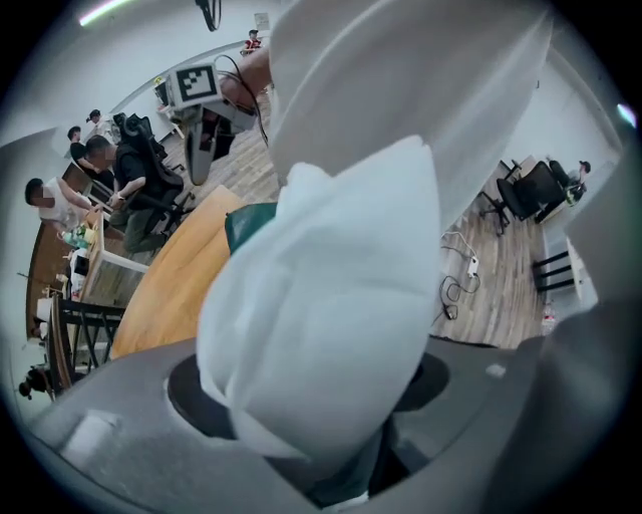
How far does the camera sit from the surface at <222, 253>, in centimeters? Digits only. 41.2
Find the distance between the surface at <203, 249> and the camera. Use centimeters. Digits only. 41.6
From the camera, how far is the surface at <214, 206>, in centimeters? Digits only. 46.9
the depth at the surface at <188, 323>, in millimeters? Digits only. 342
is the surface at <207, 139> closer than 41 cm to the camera Yes.
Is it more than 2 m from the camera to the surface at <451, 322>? No.
